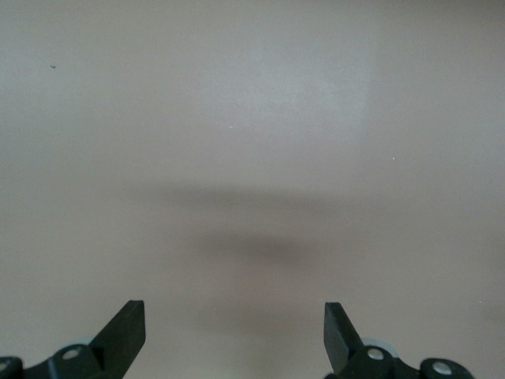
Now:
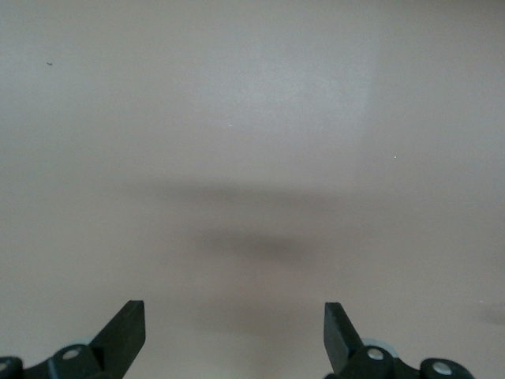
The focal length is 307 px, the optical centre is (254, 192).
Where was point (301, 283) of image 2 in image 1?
[301, 283]
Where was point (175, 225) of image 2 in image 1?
[176, 226]
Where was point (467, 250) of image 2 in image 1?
[466, 251]
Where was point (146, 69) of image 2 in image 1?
[148, 71]
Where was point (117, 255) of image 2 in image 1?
[118, 256]
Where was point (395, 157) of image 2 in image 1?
[394, 158]
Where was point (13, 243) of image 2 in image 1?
[15, 244]
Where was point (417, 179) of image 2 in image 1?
[415, 180]
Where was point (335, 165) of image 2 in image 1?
[335, 166]
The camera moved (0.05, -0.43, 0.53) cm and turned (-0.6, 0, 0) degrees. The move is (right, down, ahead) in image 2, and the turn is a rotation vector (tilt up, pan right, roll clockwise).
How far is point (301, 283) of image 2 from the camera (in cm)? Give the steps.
Same point in image 1: (301, 283)
Lens distortion: small
Corrected for the turn = (301, 283) rotated by (0.6, 0, 0) degrees = (301, 280)
Disparity in y = 280 - 283 = -3 px, too small to triangulate
Depth by eye ≈ 54.7 cm
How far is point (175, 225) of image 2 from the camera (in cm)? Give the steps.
Same point in image 1: (176, 226)
Lens distortion: small
Corrected for the turn = (176, 226) rotated by (0.6, 0, 0) degrees = (176, 223)
Disparity in y = 223 - 225 = -2 px, too small to triangulate
Depth by eye ≈ 53.7 cm
